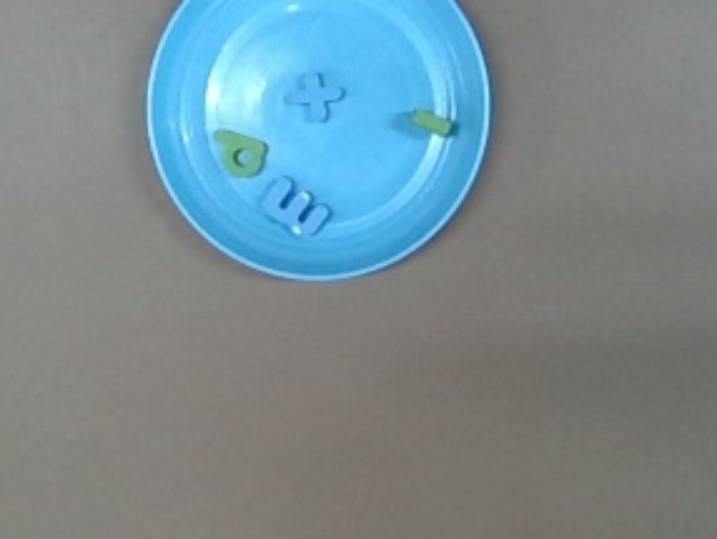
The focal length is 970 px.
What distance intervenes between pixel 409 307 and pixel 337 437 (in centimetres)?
9.5

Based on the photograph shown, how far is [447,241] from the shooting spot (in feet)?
1.977

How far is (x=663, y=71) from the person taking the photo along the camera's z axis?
1.944ft

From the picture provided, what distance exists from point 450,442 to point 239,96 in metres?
0.252

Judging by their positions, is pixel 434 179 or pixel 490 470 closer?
pixel 434 179

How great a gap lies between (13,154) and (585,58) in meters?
0.353

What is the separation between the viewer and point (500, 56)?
0.588 meters

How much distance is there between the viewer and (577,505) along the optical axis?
627mm

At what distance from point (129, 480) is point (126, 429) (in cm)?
3.3

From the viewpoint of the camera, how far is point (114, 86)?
58.4cm

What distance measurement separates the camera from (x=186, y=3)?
0.555m

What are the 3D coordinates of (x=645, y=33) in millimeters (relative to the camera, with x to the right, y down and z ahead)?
(169, -140, 589)

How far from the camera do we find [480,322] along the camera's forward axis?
2.001 ft

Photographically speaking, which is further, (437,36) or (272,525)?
(272,525)

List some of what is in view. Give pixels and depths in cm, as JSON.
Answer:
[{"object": "blue plate", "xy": [319, 106], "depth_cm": 58.3}]

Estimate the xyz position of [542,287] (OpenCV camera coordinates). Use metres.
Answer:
(0.112, 0.011, 0.608)

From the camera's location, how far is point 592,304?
2.002ft
